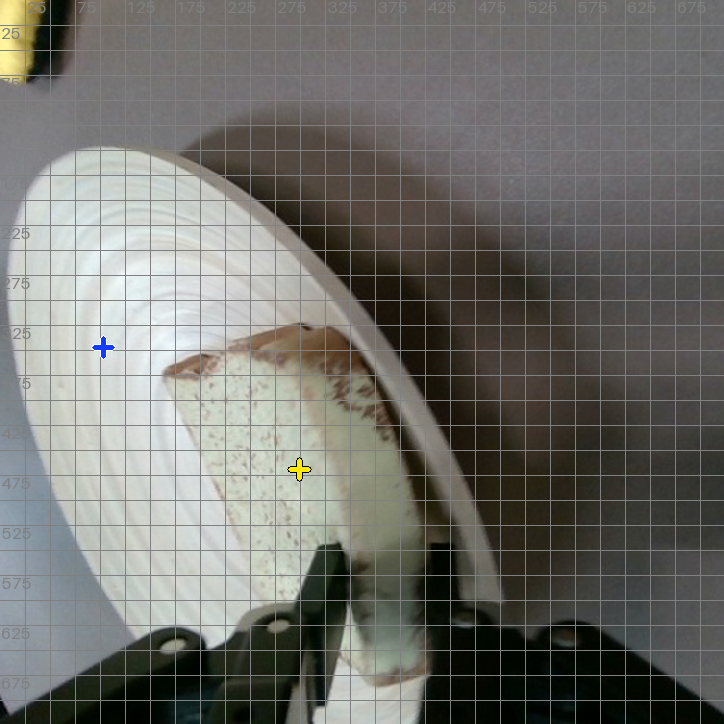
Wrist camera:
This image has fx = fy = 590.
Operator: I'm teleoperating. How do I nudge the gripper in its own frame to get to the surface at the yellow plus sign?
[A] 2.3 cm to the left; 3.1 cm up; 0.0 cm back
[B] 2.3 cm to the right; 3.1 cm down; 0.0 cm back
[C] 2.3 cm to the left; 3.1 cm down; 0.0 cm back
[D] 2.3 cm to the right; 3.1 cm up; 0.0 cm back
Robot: [A]
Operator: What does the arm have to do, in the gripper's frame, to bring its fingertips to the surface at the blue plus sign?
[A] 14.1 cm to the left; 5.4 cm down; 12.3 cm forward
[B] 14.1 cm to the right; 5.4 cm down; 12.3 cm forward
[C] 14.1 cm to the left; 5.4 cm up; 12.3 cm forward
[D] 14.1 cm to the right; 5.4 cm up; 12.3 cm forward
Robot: [C]
